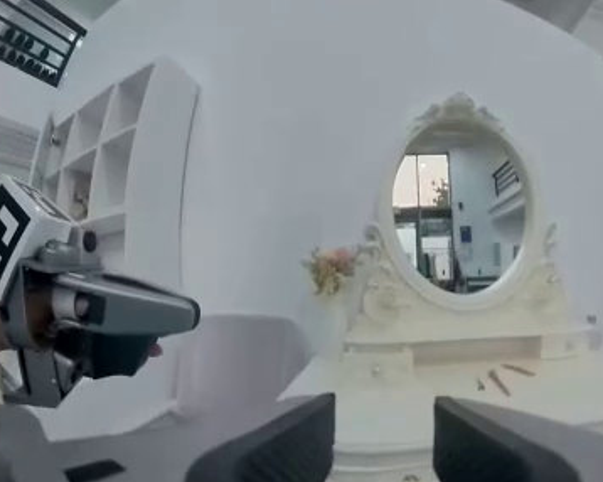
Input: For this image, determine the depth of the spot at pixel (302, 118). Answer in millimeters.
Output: The camera is 937 millimeters from the spot at pixel (302, 118).
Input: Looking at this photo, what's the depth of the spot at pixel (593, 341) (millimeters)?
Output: About 388 millimeters.
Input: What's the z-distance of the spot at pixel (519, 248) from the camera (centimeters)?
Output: Around 62.5 centimeters.
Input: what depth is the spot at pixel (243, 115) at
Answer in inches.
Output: Roughly 40.9 inches.
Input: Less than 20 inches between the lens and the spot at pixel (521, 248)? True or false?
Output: False
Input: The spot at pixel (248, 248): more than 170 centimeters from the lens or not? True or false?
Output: False
